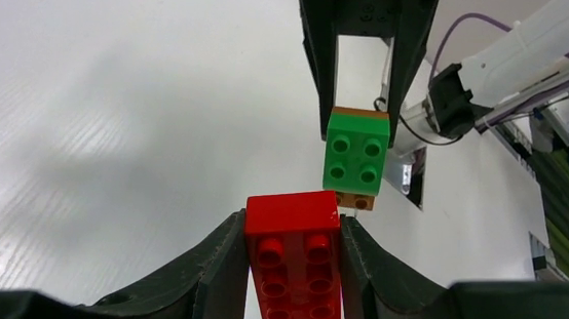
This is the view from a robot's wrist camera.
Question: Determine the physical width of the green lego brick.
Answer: 30 mm

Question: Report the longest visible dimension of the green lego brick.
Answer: 42 mm

